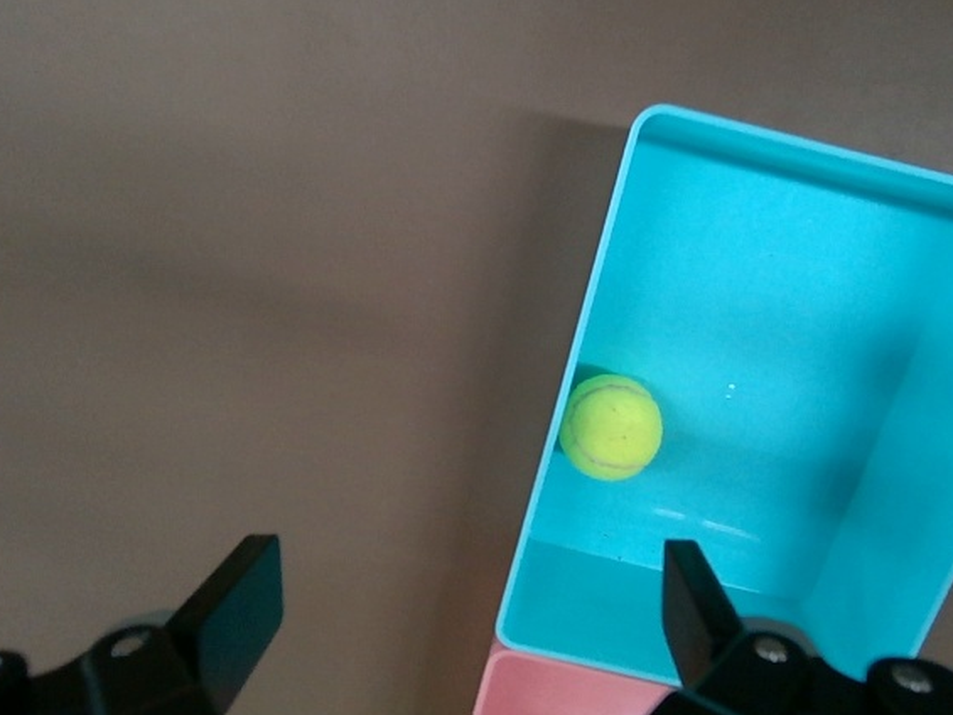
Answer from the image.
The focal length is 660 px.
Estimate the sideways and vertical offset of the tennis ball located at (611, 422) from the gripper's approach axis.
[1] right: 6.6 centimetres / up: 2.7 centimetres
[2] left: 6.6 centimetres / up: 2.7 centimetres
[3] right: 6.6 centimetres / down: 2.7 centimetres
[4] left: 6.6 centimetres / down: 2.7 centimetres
3
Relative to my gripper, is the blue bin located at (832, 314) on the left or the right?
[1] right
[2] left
1
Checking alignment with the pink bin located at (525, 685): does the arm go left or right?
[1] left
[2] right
2
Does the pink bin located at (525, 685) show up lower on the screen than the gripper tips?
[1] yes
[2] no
1
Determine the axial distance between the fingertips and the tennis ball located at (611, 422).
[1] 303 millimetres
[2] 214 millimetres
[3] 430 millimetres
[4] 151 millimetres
2
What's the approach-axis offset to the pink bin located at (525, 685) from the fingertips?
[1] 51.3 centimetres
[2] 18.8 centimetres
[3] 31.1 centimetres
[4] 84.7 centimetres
3
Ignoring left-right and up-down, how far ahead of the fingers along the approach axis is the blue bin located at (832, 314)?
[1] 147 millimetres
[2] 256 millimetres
2
